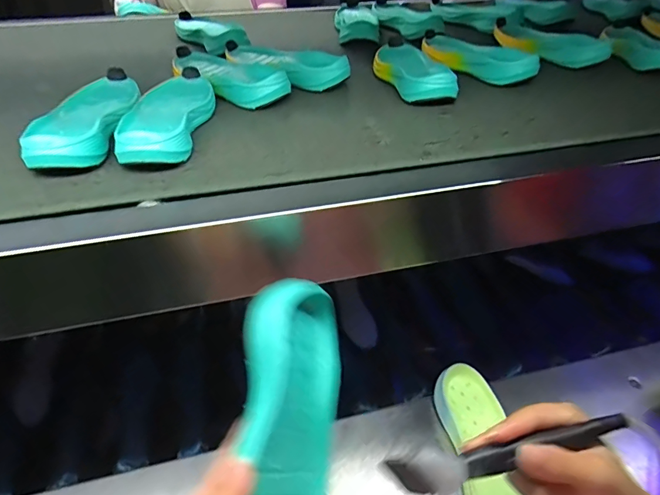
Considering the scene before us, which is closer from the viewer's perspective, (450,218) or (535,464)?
(535,464)

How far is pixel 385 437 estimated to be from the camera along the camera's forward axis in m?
0.670

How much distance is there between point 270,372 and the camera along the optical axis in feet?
1.038

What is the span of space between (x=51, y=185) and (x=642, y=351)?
37.92 inches

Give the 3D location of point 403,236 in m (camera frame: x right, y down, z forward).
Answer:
(0.153, -0.024, 0.887)

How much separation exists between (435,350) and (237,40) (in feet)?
2.332

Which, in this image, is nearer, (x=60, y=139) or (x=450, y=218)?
(x=60, y=139)

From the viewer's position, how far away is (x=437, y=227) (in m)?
0.860

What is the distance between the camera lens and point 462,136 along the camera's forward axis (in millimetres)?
505

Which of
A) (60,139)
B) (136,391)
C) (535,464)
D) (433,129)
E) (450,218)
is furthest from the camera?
(450,218)

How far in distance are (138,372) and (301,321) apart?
549 mm

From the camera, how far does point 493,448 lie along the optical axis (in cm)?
27.5

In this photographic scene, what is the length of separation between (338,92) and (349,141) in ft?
0.589

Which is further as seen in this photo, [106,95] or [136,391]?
[136,391]

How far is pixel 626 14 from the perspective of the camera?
99.0cm

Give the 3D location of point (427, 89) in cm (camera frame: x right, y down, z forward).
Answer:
(13.0, -20.9, 56.1)

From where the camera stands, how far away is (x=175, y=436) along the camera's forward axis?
0.750 m

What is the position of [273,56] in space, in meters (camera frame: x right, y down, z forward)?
(-0.093, -0.315, 0.701)

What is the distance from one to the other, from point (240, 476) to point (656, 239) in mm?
993

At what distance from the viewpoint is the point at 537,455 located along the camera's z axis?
0.270 m

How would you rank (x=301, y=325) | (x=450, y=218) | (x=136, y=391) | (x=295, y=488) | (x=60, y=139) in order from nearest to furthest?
(x=295, y=488)
(x=301, y=325)
(x=60, y=139)
(x=136, y=391)
(x=450, y=218)

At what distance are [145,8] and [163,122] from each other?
734 mm

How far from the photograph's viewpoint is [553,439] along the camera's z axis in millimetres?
287
